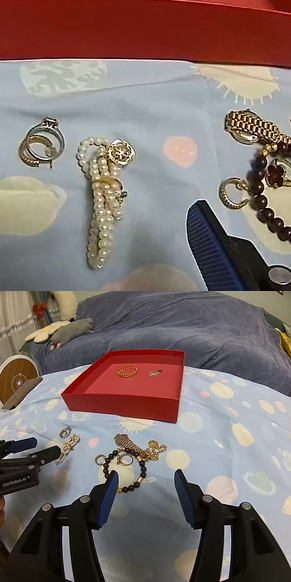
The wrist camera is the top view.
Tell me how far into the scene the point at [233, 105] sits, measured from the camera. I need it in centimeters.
Its depth is about 21 cm.
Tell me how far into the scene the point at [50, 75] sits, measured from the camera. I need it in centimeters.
Its depth is about 19 cm.
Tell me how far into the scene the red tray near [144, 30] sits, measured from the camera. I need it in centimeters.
Its depth is about 19 cm.
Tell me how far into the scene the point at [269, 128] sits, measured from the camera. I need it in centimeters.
Its depth is about 20 cm.
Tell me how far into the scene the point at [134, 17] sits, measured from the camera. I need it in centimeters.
Its depth is about 18 cm.
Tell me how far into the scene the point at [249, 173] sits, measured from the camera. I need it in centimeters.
Its depth is about 19 cm.
